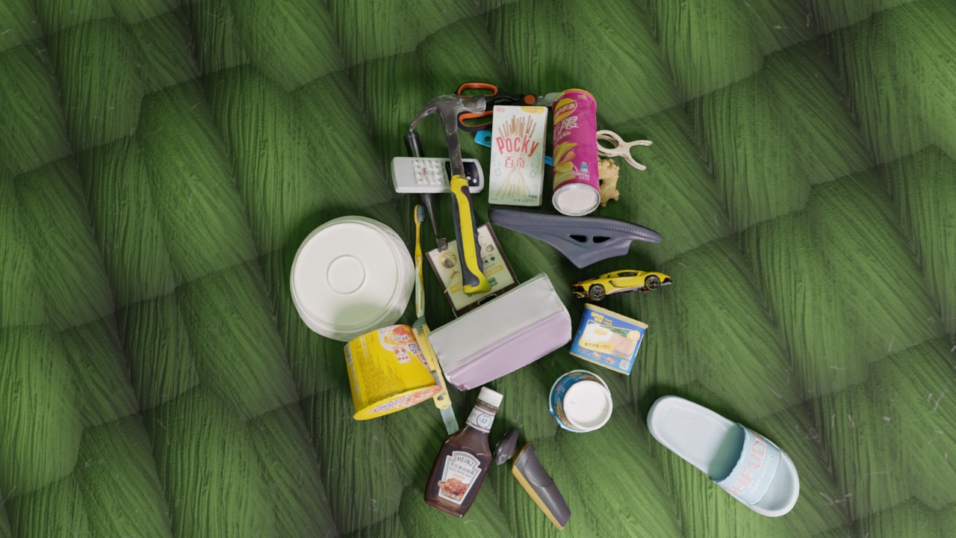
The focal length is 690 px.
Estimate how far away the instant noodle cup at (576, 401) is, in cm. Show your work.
Edges: (548, 401), (612, 401)
Real size parallel to the image plane ≈ 9.6 cm
Size in pixels = 612 - 548 = 64 px
Distance = focal length * real size / size in pixels = 690 * 9.6 / 64 = 103.5 cm
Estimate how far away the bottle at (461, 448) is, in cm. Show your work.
Edges: (495, 391), (440, 511)
Real size parallel to the image plane ≈ 20.3 cm
Size in pixels = sqrt((495 - 440)^2 + (511 - 391)^2) = 132 px
Distance = focal length * real size / size in pixels = 690 * 20.3 / 132 = 106.1 cm
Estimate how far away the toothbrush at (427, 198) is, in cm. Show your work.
Edges: (410, 132), (442, 250)
Real size parallel to the image plane ≈ 19.7 cm
Size in pixels = sqrt((442 - 410)^2 + (250 - 132)^2) = 122 px
Distance = focal length * real size / size in pixels = 690 * 19.7 / 122 = 111.4 cm
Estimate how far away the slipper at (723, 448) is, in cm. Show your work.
Edges: (656, 399), (796, 503)
Real size parallel to the image plane ≈ 26.0 cm
Size in pixels = sqrt((796 - 656)^2 + (503 - 399)^2) = 174 px
Distance = focal length * real size / size in pixels = 690 * 26.0 / 174 = 103.1 cm
